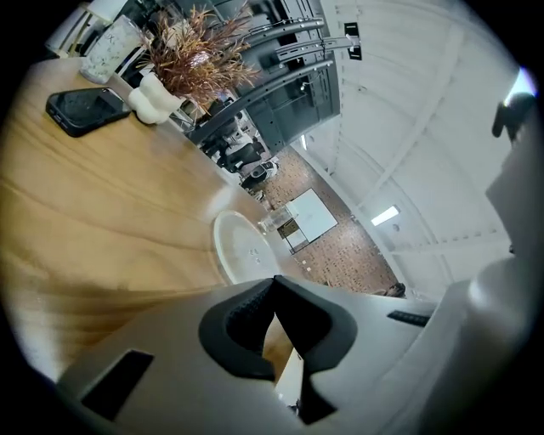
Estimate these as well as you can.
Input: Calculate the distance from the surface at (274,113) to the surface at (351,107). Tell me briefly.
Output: Approximately 229 cm.
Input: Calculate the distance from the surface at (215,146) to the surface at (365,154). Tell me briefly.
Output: Approximately 303 cm.
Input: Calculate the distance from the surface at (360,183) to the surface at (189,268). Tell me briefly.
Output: Approximately 389 cm.
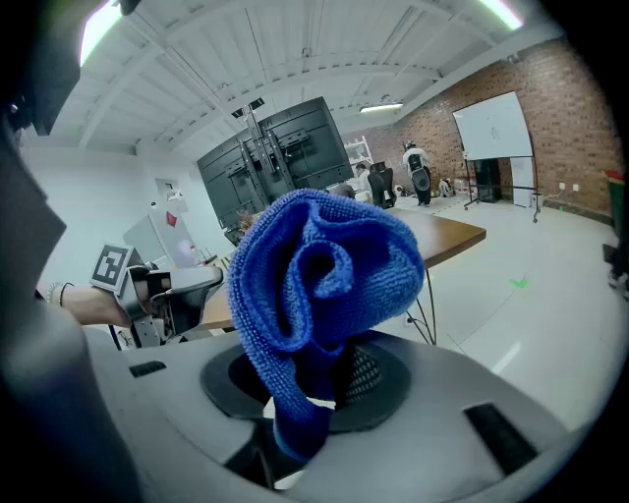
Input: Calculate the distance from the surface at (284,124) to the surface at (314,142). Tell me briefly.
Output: Approximately 27 cm.
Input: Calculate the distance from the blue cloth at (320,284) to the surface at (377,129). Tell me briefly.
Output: Approximately 503 cm.
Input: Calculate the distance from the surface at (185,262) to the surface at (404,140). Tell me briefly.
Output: Approximately 552 cm.
